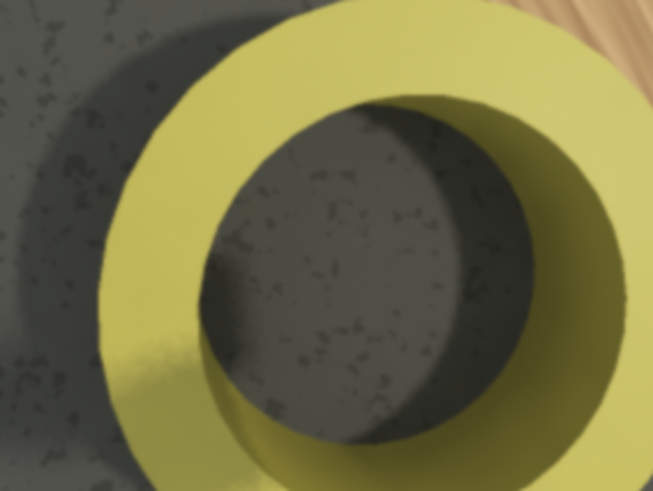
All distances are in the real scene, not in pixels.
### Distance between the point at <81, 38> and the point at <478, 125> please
I get 0.082 m.

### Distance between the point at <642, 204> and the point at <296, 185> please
I get 0.074 m.

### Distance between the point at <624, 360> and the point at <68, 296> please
I get 0.114 m.

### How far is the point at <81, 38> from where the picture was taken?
About 0.204 m.

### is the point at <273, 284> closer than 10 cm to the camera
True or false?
False.

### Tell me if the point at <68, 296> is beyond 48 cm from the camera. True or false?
False.

